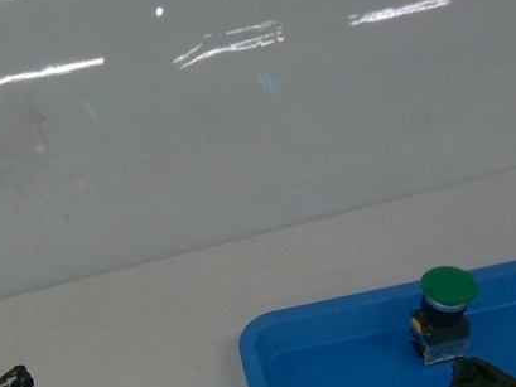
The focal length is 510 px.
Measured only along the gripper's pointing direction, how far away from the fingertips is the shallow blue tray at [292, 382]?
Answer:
Around 22.5 centimetres
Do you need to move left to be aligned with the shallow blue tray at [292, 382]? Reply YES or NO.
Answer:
NO
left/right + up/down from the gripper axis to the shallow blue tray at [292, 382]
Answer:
Right 6.5 centimetres, down 21.5 centimetres
